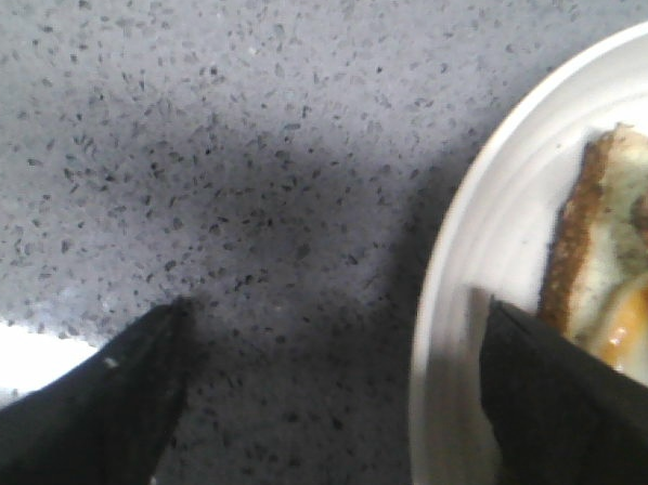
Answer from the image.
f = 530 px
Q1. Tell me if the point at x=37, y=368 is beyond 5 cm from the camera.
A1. yes

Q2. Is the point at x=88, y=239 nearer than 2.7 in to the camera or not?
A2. no

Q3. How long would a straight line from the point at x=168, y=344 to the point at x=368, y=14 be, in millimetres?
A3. 100 mm

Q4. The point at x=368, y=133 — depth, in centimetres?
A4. 13.8 cm

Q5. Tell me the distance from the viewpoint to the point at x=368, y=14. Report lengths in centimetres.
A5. 14.2 cm

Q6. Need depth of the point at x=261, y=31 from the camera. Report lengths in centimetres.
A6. 13.7 cm

